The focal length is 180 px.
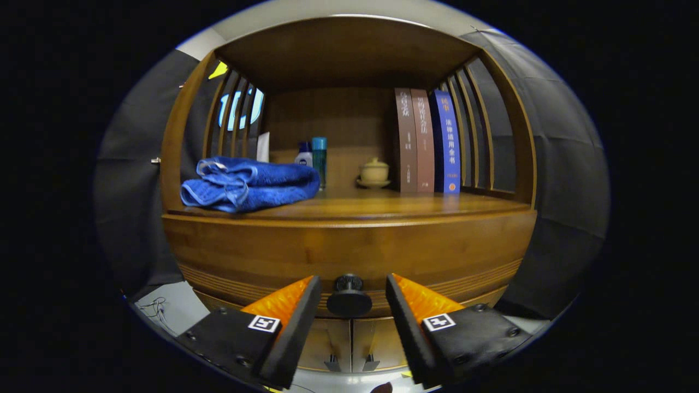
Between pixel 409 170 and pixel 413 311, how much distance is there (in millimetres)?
307

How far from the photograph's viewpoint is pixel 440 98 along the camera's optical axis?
11.45 inches

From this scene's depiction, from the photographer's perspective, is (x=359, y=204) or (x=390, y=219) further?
(x=359, y=204)

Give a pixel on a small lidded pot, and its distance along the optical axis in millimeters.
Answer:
[374,172], 404 millimeters

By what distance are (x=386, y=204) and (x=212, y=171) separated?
0.853 ft

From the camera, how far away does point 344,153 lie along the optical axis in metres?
0.480

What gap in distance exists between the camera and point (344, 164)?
48.6 cm

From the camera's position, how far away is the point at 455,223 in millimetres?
156

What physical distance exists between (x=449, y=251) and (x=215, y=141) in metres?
0.453

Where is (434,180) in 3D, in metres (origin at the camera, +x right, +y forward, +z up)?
(0.168, 0.343, 0.054)

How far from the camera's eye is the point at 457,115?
0.325 m

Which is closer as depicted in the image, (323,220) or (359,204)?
(323,220)

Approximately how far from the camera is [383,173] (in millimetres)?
407

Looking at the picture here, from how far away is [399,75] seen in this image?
0.355 meters

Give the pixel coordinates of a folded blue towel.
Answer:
(248, 183)

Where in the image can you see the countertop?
[393,207]

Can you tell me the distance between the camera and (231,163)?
0.247 m

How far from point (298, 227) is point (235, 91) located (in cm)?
40.7

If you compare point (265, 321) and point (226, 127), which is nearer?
point (265, 321)

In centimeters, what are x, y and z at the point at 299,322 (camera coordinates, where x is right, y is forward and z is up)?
(-3.0, 7.5, -7.7)

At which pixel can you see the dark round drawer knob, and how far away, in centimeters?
[349, 298], 12.1 centimeters
